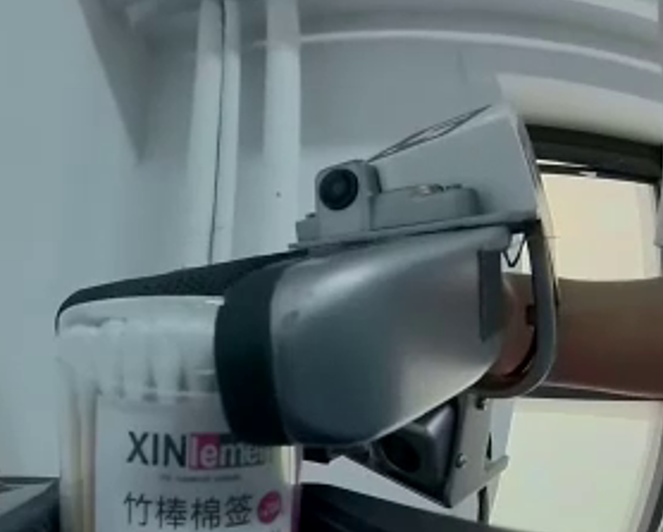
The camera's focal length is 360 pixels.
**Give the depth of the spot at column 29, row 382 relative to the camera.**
56.8 centimeters.

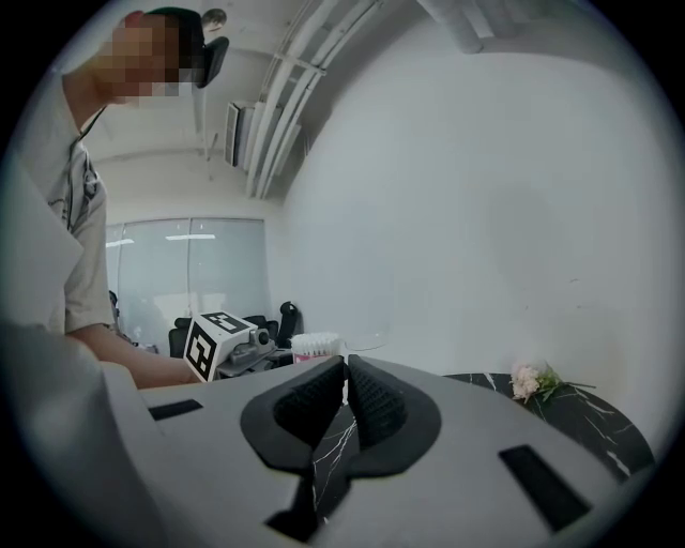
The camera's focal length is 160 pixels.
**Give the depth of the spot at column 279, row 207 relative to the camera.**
255.5 centimeters.

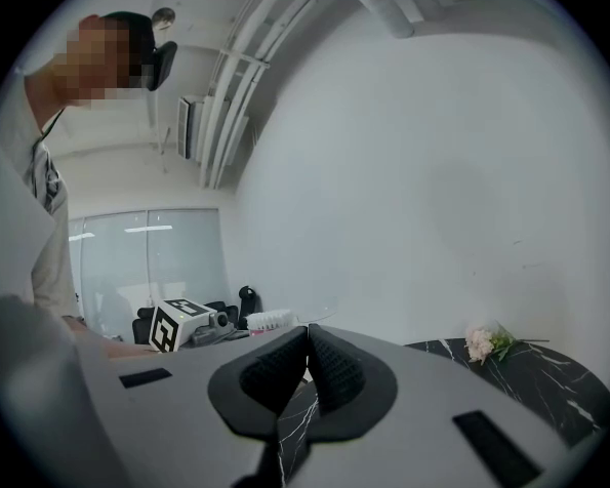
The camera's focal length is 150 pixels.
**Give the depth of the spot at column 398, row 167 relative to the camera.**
53.1 centimeters.

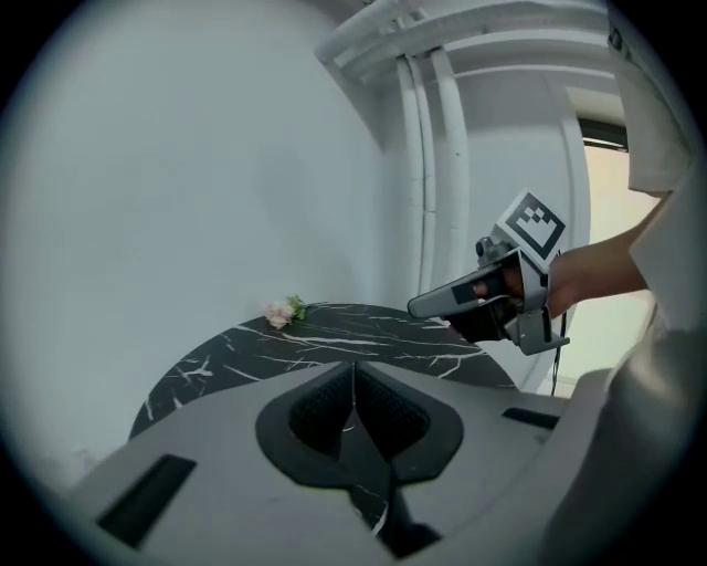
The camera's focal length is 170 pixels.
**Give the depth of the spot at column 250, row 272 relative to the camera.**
53.4 centimeters.

